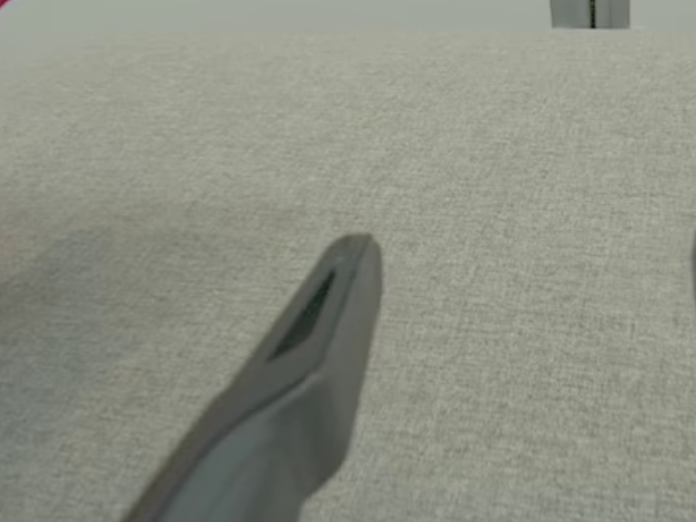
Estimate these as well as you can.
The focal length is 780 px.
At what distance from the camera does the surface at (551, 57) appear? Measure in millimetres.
371 millimetres

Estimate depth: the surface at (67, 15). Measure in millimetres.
956 millimetres

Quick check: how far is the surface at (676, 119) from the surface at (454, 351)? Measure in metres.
0.148 metres

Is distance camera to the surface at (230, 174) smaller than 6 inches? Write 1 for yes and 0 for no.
0

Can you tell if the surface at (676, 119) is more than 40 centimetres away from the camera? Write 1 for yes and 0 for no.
0

